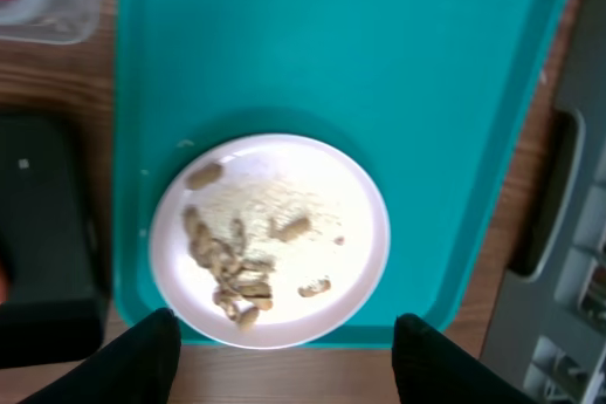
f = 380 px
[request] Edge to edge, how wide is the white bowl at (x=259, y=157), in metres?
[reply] 0.191 m
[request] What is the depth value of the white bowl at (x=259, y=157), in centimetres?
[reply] 28.8 cm
